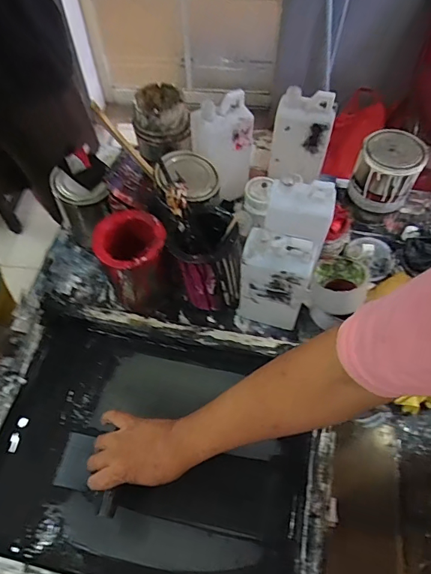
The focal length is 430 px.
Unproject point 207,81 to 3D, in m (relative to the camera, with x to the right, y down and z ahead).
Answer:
(-0.046, -1.093, 2.301)

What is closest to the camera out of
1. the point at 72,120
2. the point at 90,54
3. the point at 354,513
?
the point at 354,513

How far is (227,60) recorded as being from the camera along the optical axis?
93.49 inches

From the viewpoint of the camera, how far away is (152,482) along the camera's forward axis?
52.8 cm

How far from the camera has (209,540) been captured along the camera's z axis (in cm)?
57.3

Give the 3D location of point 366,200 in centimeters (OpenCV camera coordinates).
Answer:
(28.3, -16.2, 82.0)

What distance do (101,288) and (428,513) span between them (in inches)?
24.82

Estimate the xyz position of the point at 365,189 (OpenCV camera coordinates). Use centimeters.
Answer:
(27.4, -17.8, 79.7)

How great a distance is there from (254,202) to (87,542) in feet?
1.92

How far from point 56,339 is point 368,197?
0.61m

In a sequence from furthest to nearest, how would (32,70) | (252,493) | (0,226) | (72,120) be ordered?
(0,226), (72,120), (32,70), (252,493)

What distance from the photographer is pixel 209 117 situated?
0.71 meters

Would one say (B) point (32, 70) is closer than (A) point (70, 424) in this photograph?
No

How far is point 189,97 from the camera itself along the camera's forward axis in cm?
222.2

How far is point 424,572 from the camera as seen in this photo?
576mm

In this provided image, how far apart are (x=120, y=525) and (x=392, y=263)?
0.63 metres

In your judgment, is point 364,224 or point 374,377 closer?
point 374,377

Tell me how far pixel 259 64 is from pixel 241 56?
4.31 inches

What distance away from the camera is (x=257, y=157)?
2086 mm

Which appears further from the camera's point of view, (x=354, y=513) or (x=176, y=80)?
(x=176, y=80)

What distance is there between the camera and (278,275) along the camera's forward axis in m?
0.58

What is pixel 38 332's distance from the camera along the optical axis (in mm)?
699

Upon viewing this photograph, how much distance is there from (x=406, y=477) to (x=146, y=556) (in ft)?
1.27
